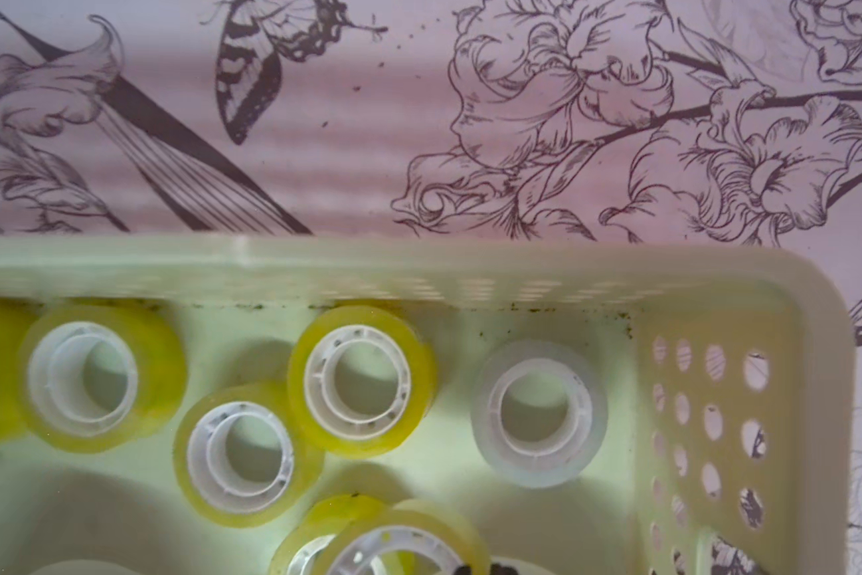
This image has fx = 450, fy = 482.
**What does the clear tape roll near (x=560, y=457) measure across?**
5 cm

